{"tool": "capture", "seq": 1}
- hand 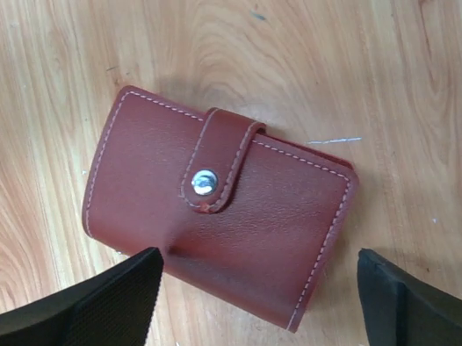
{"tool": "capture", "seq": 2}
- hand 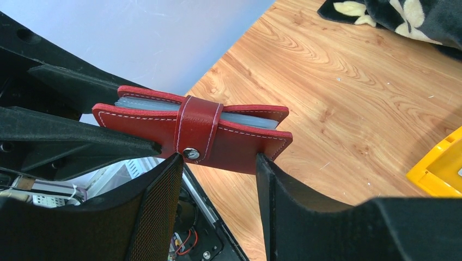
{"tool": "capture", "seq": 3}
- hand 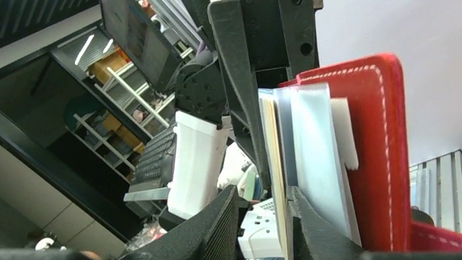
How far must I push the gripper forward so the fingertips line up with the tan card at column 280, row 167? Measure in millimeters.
11 millimeters
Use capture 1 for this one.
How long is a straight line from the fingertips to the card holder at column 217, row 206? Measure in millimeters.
26 millimeters
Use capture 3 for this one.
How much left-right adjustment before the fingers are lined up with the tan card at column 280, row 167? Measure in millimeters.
right: 8 millimeters
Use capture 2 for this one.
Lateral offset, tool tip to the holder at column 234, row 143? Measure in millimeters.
right: 9 millimeters
